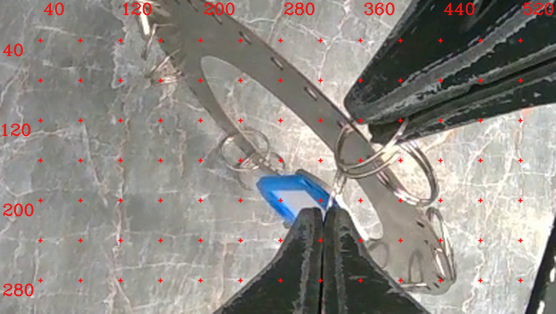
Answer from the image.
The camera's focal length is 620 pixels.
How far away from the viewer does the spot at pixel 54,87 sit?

I'd say 27.1 cm.

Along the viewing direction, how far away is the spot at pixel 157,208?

It's about 28.2 cm away.

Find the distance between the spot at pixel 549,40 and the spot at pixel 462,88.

About 2.1 cm.

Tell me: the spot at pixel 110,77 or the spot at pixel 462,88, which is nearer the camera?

Looks like the spot at pixel 462,88.

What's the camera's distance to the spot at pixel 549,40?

I'd say 10.3 cm.

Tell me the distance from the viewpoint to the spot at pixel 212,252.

It's 28.8 cm away.

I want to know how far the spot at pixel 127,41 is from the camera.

Approximately 27.9 cm.

